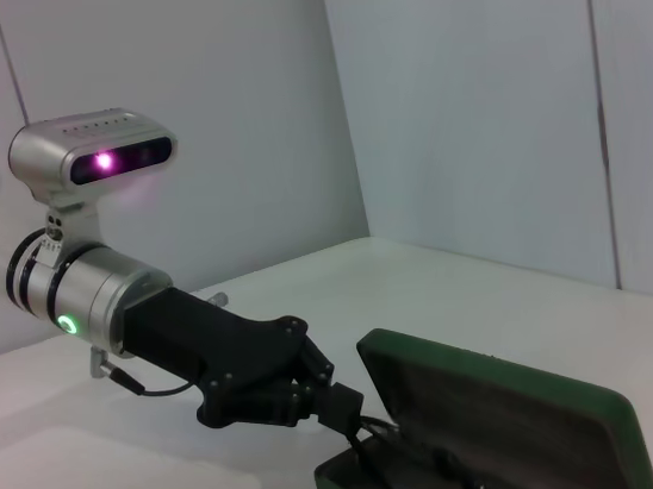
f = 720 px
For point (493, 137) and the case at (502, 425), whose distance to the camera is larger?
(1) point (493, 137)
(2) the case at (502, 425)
1
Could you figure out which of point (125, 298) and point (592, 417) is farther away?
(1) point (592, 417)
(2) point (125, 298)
2
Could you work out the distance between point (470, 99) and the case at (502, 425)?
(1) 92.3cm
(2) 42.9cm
2
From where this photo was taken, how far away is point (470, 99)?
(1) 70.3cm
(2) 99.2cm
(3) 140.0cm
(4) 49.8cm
1
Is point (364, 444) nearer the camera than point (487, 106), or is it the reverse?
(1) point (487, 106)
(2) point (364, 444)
2
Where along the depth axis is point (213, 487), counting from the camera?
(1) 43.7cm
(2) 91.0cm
1
